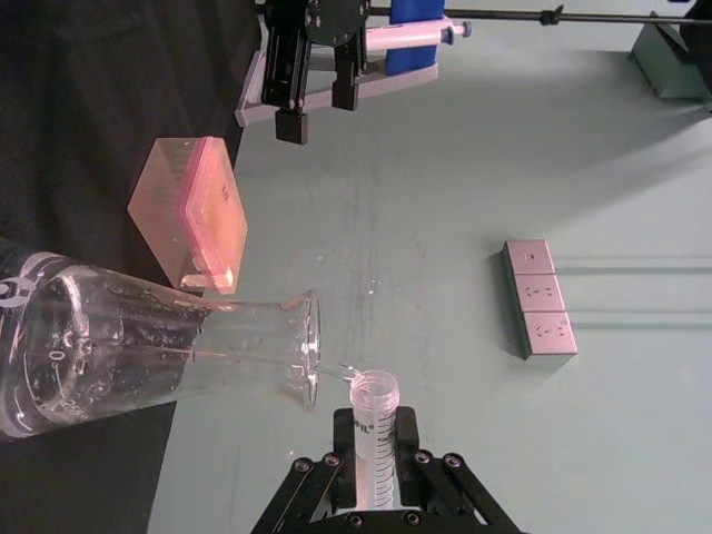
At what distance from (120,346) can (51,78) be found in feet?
0.589

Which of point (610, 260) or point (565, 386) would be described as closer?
point (565, 386)

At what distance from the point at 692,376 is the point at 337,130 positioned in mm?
926

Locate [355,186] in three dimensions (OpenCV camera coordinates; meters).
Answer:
(0.002, -0.191, 1.029)

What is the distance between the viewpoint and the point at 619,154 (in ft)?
3.615

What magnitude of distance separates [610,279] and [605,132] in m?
0.470

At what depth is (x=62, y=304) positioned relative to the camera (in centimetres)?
14.1

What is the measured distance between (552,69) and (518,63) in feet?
0.321

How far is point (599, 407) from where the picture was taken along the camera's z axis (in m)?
0.763

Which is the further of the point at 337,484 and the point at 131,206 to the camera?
the point at 131,206

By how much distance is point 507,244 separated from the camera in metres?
0.911

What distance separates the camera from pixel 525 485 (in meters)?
0.693

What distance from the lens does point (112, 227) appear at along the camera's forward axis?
299mm

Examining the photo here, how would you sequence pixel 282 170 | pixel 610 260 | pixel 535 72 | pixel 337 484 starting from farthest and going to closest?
1. pixel 535 72
2. pixel 282 170
3. pixel 610 260
4. pixel 337 484

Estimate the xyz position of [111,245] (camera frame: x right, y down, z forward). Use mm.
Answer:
(-166, -15, 298)

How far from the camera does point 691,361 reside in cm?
81.1

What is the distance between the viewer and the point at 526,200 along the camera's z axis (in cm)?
101.5

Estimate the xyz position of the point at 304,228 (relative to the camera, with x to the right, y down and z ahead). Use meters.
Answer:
(-0.110, -0.086, 0.961)

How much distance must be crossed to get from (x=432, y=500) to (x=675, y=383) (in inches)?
34.65

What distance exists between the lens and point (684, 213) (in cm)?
100.1

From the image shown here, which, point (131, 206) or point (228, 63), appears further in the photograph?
point (228, 63)

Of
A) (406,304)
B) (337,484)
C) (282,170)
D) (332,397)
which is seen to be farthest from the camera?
(282,170)

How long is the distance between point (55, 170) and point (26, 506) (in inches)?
7.03
